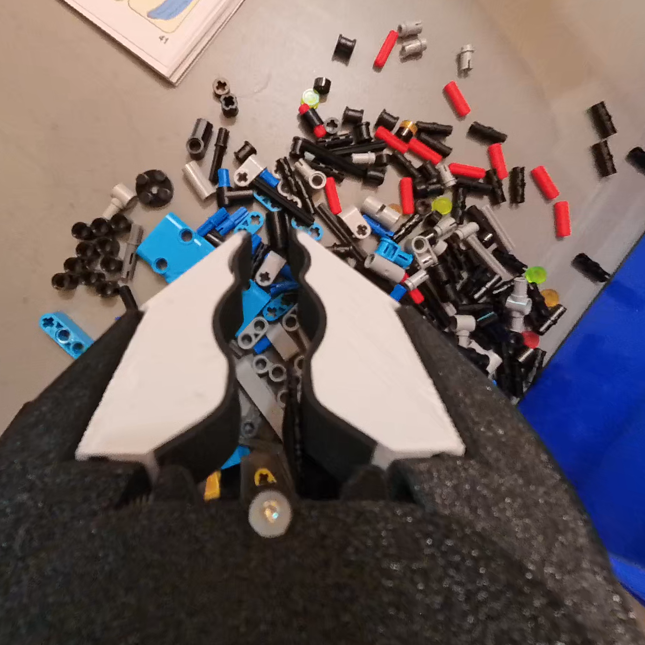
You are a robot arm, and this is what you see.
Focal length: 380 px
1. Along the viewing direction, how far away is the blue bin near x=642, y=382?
0.145 metres
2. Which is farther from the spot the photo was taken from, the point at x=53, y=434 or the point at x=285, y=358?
the point at x=285, y=358
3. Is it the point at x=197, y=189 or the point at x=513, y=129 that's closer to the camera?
the point at x=197, y=189
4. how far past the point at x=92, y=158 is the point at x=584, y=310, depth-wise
0.049 metres
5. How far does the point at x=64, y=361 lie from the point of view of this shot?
0.153 metres
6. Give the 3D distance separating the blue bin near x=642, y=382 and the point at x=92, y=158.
0.223 metres
